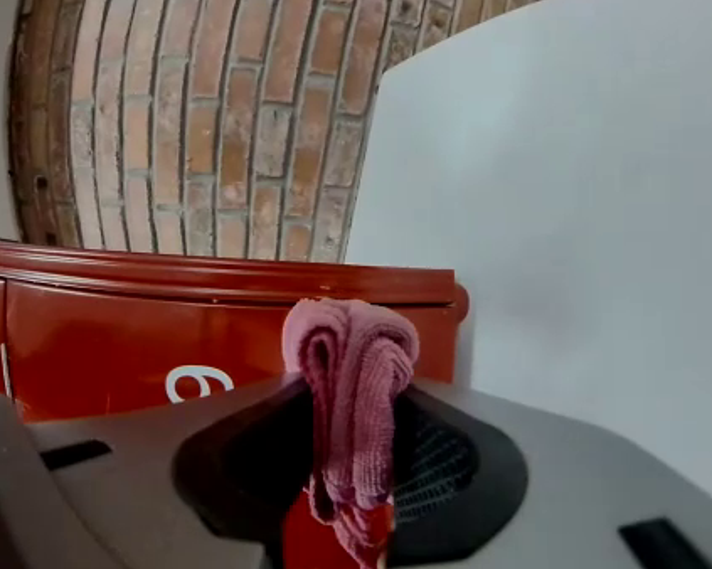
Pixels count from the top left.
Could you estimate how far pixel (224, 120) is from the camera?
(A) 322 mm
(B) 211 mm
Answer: (A) 322 mm
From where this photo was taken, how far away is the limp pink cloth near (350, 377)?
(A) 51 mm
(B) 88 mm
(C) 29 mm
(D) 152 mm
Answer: (B) 88 mm
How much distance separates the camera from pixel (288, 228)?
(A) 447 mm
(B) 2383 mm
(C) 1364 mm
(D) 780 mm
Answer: (A) 447 mm
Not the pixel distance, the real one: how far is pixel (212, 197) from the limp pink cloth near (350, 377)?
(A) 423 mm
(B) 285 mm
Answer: (A) 423 mm
